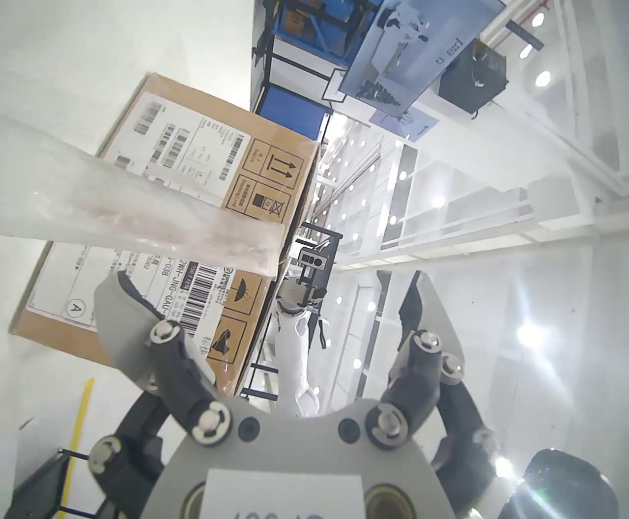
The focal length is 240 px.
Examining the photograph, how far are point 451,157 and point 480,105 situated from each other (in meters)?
0.956

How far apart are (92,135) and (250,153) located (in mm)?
113

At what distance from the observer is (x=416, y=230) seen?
196.14 inches

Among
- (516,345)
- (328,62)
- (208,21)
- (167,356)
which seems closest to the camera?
(167,356)

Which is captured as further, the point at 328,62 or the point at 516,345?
the point at 516,345

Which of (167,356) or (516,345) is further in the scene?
(516,345)

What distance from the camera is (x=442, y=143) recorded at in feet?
12.056

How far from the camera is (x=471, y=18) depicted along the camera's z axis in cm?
163.9

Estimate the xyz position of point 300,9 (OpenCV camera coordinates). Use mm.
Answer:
(5, -2568, 2202)

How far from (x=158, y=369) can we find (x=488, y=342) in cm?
629.9

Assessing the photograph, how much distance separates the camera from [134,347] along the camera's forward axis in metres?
0.075

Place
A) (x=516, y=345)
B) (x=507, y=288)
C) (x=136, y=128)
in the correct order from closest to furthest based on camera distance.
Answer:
(x=136, y=128) < (x=516, y=345) < (x=507, y=288)

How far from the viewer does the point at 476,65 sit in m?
2.481

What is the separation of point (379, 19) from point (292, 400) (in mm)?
2801

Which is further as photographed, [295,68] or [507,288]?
[507,288]

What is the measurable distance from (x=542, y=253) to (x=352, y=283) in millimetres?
3885

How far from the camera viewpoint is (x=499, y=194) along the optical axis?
449.1 cm

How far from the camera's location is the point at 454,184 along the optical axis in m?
4.646

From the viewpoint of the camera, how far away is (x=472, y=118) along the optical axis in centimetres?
328.5

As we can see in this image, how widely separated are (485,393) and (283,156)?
20.270 ft

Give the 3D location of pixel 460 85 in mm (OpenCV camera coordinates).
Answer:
(2048, -2284, 2829)

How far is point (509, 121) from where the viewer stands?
3.224 m

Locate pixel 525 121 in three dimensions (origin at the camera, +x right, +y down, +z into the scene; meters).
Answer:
(3.246, -2.060, 3.116)
